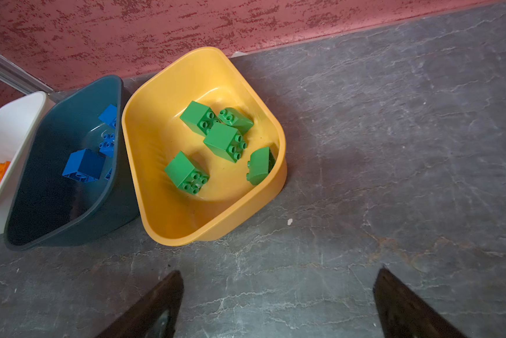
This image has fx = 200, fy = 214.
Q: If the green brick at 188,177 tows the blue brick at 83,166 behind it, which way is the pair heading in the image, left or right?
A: right
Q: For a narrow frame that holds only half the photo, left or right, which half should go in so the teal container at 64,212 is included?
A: left
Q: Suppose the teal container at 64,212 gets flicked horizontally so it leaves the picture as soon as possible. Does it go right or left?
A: left
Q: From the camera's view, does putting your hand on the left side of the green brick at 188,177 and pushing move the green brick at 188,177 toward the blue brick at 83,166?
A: no
